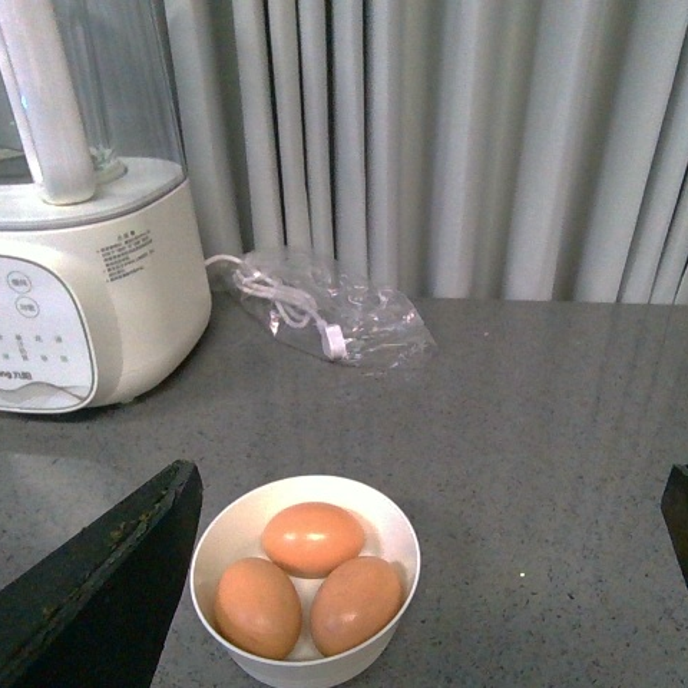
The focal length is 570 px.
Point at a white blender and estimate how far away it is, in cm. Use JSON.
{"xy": [65, 293], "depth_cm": 39.1}
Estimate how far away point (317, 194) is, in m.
0.62
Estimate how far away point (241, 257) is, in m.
0.65
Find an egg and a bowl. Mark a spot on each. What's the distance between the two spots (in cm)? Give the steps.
Egg: at (255, 608), depth ≈ 27.7 cm
Bowl: at (230, 538), depth ≈ 32.0 cm
Gap in the image plane ≈ 3.1 cm
Depth gap = 32.0 - 27.7 = 4.3 cm
Straight-line distance = sqrt(gap in the image plane^2 + depth gap^2) = sqrt(3.1^2 + 4.3^2) = 5.3 cm
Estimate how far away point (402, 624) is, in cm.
31.6
